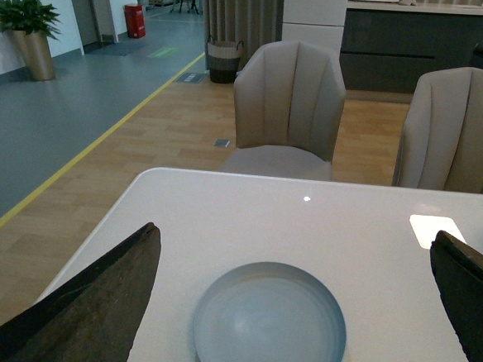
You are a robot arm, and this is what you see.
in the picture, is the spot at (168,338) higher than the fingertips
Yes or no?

No

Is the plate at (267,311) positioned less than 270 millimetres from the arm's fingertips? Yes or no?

No

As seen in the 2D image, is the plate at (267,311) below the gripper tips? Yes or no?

Yes

